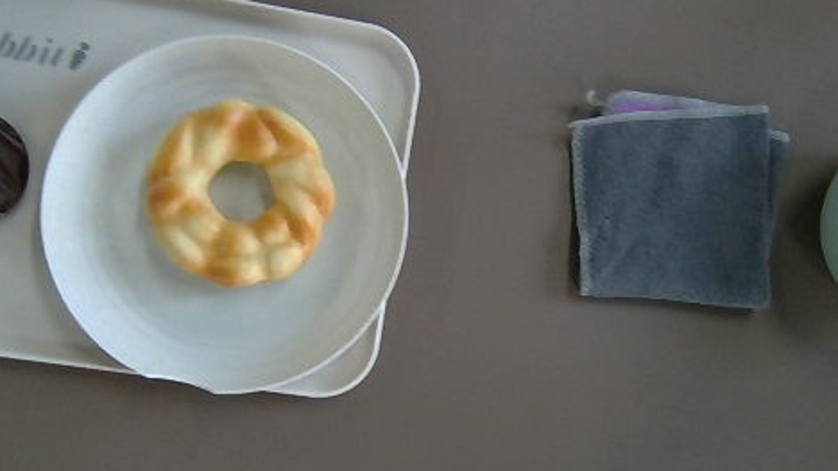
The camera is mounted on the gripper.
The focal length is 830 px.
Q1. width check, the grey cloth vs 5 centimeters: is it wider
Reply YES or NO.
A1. YES

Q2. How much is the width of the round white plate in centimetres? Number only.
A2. 19.9

